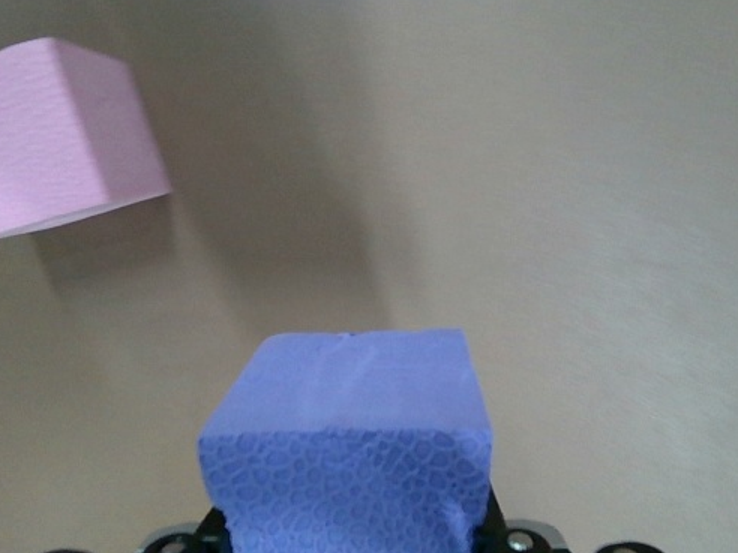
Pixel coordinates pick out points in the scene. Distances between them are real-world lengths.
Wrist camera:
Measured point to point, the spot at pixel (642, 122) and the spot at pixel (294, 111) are 15.0 centimetres apart.
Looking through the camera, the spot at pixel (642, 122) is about 23.7 centimetres away.
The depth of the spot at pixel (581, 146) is 24.3 centimetres.
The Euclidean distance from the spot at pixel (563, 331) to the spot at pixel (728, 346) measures 7.4 centimetres.
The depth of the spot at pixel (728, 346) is 25.2 centimetres.
